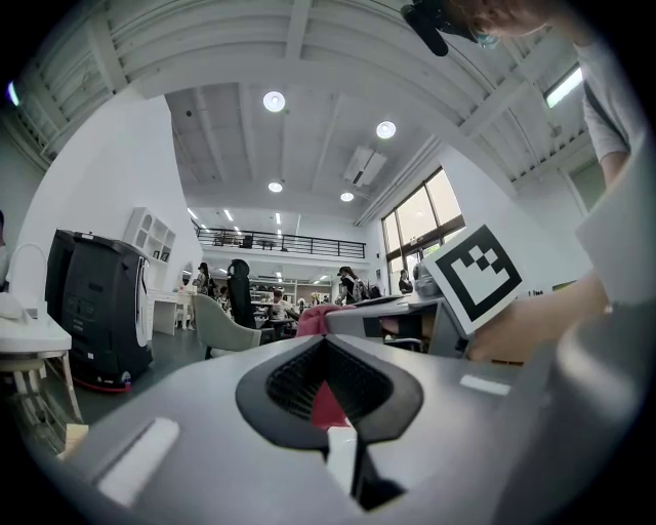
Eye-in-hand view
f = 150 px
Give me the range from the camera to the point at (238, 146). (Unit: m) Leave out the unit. 4.605
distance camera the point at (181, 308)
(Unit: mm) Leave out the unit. 2471
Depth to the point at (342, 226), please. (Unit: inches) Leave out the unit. 287.9
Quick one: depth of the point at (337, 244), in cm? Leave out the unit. 700.2
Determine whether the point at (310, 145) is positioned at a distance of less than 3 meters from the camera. no
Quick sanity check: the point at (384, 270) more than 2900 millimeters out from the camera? yes
